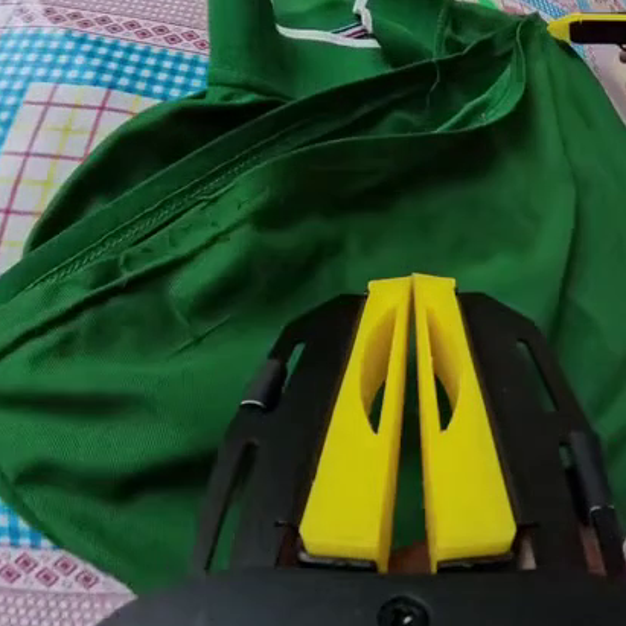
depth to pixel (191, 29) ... 0.23 metres
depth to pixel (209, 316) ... 0.19 metres
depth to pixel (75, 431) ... 0.16 metres
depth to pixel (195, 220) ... 0.19 metres
